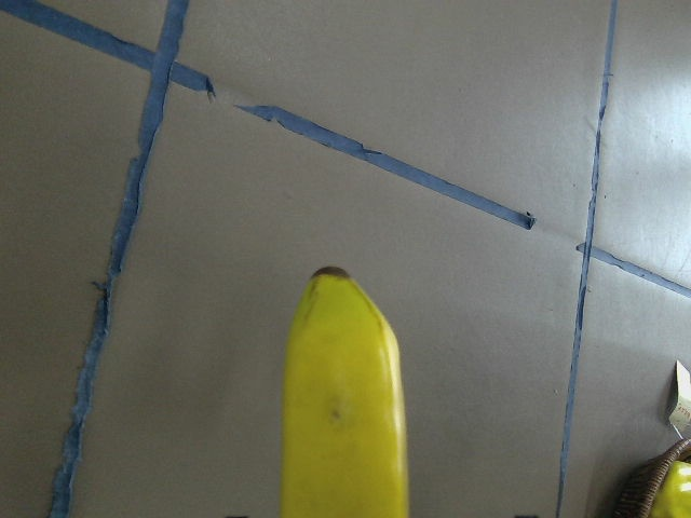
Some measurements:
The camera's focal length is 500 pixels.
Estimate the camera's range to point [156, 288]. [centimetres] around 24.2 centimetres
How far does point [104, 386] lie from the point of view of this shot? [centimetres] around 22.9 centimetres
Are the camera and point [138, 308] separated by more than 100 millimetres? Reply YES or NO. YES
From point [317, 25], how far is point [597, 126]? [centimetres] around 31.5 centimetres
